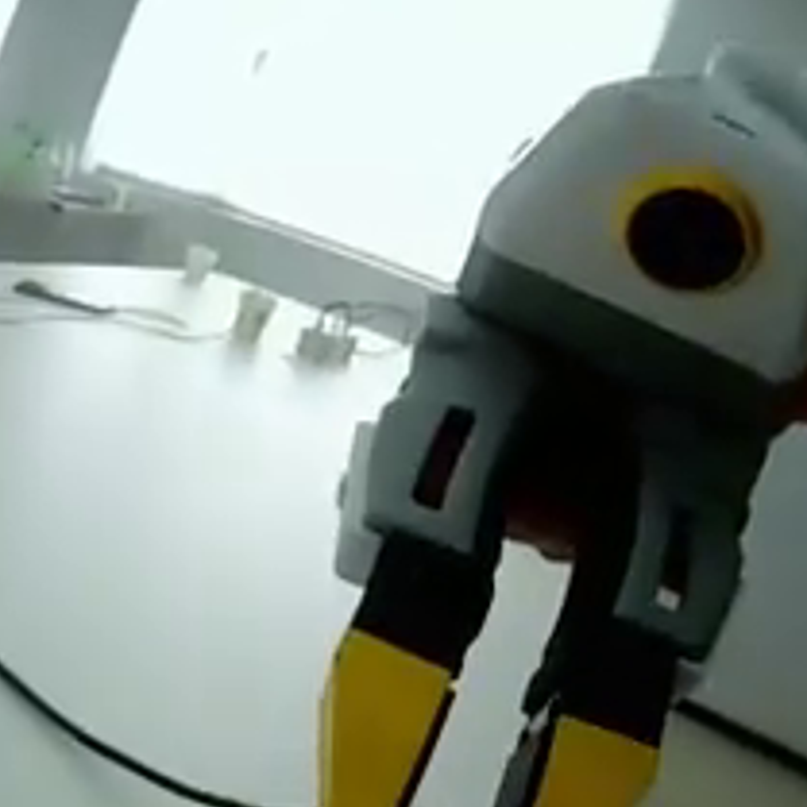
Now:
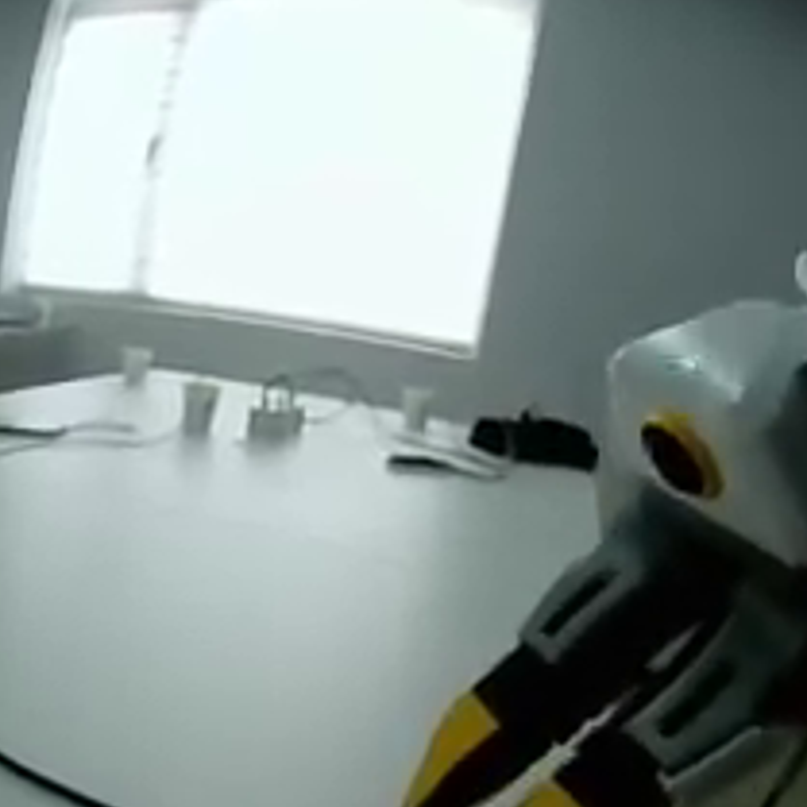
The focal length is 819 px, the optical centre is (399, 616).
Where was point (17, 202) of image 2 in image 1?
[114, 86]
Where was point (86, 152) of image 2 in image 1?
[193, 49]
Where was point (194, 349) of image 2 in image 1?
[260, 261]
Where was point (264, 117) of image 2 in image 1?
[377, 49]
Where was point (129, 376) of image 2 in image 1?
[189, 273]
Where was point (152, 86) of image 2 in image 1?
out of view
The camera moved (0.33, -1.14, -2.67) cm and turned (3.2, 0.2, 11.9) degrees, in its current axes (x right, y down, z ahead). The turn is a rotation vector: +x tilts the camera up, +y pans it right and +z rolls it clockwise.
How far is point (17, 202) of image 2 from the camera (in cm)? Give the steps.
Match in image 1: (114, 86)
Lens distortion: too large to triangulate
Depth by eye ~ 263.2 cm
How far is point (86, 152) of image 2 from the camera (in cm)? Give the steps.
Match in image 1: (193, 49)
Lens distortion: too large to triangulate
Depth by eye ~ 254.9 cm
